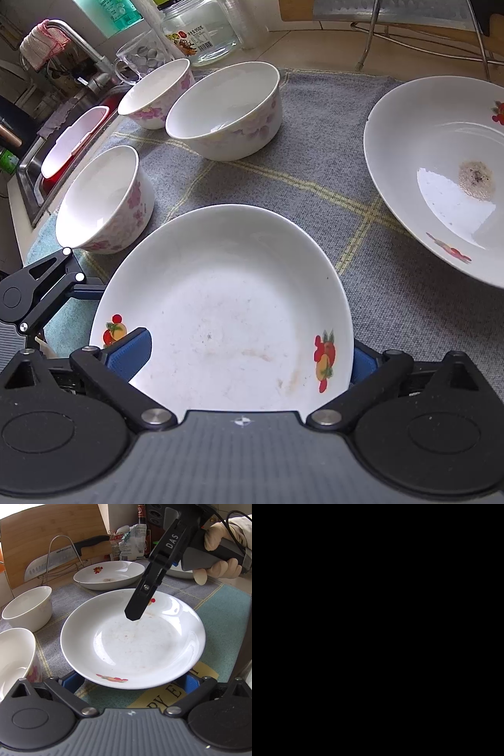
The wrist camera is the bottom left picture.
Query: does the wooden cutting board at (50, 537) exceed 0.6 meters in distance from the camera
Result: No.
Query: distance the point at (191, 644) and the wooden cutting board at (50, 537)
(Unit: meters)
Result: Roughly 0.448 meters in a straight line.
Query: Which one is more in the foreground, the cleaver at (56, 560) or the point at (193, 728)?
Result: That's the point at (193, 728).
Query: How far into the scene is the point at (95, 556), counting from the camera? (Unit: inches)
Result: The camera is 16.8 inches from the point at (95, 556).
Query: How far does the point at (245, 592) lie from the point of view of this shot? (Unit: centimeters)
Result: 31.6 centimeters or so.
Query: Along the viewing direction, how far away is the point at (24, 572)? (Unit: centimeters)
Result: Its depth is about 29.8 centimeters.
